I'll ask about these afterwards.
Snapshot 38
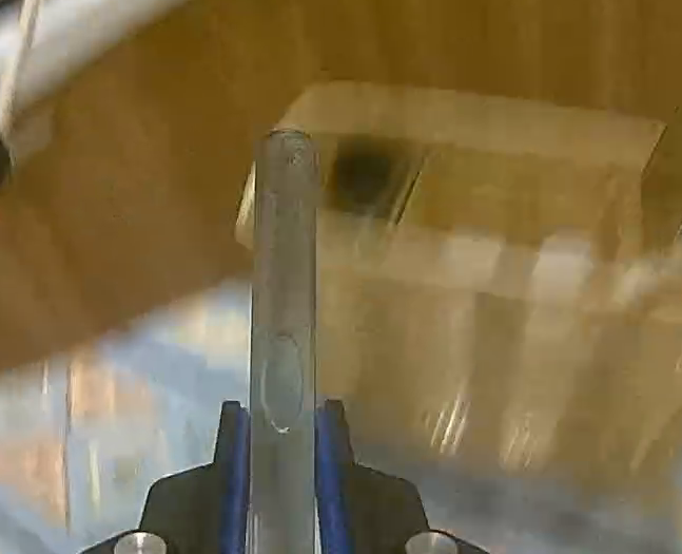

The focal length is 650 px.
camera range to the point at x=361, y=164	26.6 centimeters
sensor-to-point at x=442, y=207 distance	27.3 centimeters
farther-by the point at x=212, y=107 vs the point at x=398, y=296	55.2 centimeters
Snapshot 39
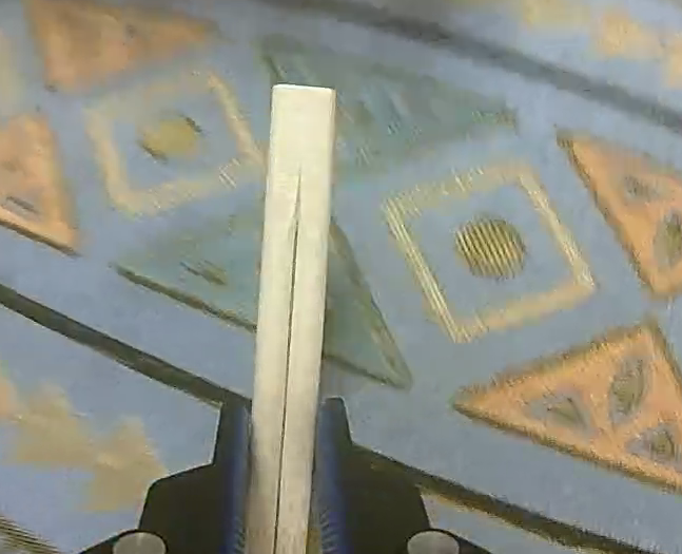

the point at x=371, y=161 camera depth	19.2 centimeters
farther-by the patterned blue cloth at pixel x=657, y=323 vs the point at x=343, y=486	7.6 centimeters
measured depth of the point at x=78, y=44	21.5 centimeters
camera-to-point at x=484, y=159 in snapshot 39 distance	19.0 centimeters
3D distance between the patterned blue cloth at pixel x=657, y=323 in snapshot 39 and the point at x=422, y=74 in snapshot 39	10.6 centimeters
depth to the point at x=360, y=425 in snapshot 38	32.2 centimeters
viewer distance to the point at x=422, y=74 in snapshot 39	20.2 centimeters
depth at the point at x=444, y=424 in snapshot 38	28.6 centimeters
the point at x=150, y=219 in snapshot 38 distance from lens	75.5 centimeters
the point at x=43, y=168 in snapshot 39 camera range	19.8 centimeters
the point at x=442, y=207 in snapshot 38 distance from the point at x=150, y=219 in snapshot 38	55.4 centimeters
